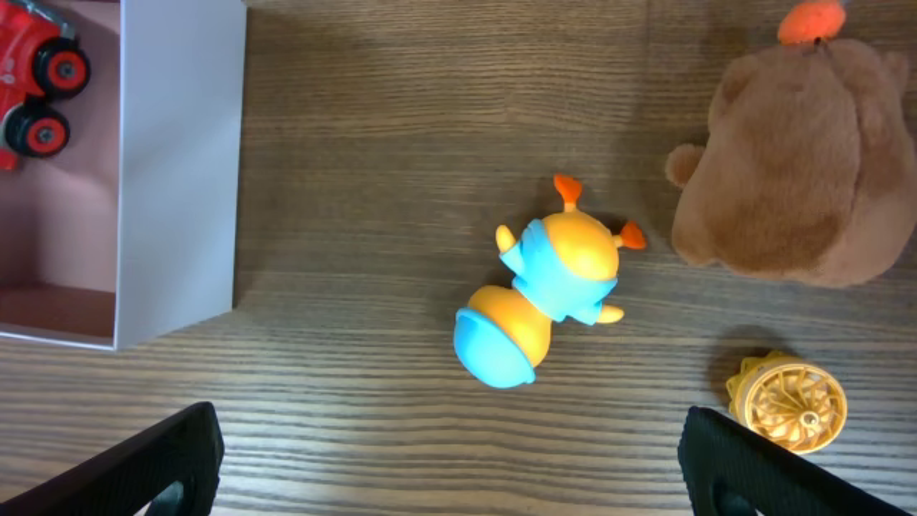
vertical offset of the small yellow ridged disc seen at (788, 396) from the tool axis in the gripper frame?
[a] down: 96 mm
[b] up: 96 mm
[a]

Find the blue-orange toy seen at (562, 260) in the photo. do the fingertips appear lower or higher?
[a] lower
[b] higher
[a]

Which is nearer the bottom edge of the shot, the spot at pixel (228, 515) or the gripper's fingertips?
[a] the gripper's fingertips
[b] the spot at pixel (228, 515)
[b]

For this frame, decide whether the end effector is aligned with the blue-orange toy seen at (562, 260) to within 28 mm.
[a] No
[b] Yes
[a]

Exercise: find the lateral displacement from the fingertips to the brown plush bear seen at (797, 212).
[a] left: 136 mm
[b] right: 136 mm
[b]

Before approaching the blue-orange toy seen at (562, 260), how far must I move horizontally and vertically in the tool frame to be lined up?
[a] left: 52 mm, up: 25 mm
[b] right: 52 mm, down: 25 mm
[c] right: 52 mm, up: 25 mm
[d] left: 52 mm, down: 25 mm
[b]

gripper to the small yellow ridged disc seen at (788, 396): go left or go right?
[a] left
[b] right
[b]

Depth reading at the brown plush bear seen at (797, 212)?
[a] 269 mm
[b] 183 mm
[b]

